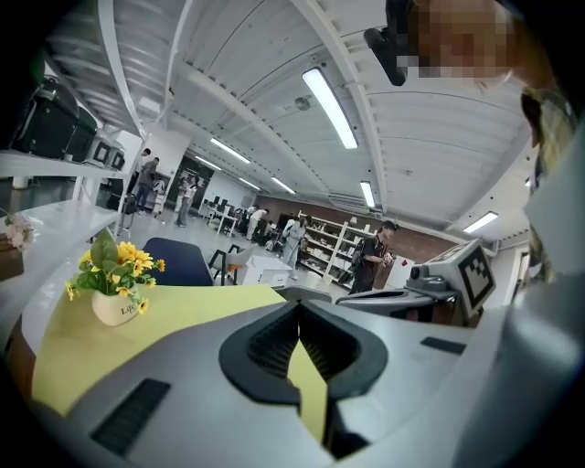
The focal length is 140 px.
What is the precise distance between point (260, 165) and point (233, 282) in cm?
421.5

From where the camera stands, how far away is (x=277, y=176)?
4.894 metres

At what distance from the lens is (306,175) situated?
387.7 cm

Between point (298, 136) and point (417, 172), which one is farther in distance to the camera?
point (298, 136)

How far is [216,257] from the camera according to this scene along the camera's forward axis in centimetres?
133.9

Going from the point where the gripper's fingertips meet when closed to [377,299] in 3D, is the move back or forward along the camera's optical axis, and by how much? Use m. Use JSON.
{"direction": "forward", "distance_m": 0.023}

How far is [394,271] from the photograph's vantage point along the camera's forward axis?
11.201ft

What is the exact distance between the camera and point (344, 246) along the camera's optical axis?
171.49 inches

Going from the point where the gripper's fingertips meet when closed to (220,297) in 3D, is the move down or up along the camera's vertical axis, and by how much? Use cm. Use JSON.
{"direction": "down", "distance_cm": 19.3}

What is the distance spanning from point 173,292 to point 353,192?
4515 millimetres

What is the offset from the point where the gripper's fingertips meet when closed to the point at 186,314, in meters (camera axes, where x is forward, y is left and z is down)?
(0.195, 0.320, 0.183)

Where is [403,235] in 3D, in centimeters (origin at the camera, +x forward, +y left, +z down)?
(364.9, -336.7, 5.9)

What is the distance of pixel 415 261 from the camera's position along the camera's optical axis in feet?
10.629

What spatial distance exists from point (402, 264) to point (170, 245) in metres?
4.751

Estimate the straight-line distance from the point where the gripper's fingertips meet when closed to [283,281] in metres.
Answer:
2.715

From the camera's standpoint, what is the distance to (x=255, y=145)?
3341mm

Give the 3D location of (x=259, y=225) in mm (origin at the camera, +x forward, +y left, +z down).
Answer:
(5252, 1389, -317)

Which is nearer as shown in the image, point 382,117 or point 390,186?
point 382,117

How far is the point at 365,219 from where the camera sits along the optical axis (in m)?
4.385

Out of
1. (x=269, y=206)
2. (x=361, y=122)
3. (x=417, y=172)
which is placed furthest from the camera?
(x=269, y=206)

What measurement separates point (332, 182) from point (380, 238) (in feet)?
8.461

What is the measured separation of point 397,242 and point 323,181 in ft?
9.831

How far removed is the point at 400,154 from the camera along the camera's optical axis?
178.2 centimetres

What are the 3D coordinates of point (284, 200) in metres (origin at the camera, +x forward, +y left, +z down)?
(5.760, 0.434, -1.398)

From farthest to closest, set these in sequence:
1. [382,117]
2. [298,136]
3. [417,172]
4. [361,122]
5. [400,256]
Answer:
[400,256] > [298,136] > [417,172] > [361,122] > [382,117]

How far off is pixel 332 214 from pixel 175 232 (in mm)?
4947

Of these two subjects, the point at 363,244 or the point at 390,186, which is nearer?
the point at 363,244
